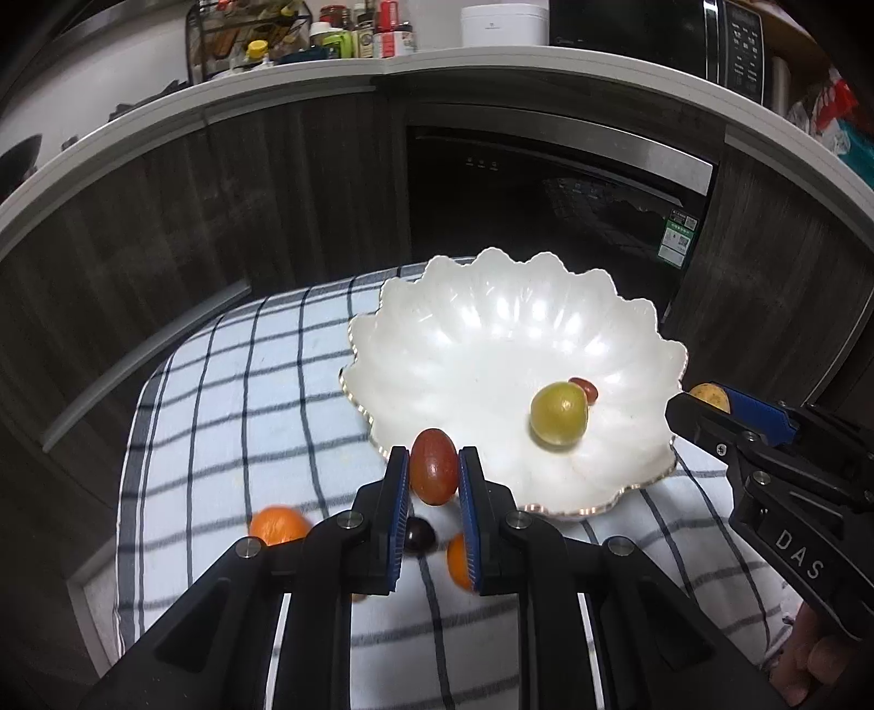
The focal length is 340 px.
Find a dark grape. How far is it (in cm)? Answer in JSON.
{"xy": [419, 536], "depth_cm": 19.5}
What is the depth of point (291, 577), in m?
0.063
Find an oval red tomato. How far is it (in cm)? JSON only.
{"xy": [433, 473], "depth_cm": 11.0}
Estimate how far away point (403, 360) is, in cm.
30.2
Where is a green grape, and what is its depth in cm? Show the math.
Pixel: (559, 416)
Opposite edges: (557, 446), (560, 381)
Size in pixels = sqrt((560 - 557)^2 + (446 - 381)^2) = 65 px
Physical size: about 4.7 cm
Distance from the camera = focal length * physical size / size in pixels = 340 * 4.7 / 65 = 24.6 cm
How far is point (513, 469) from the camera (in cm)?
23.6
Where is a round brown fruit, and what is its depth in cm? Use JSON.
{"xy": [709, 396], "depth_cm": 11.2}
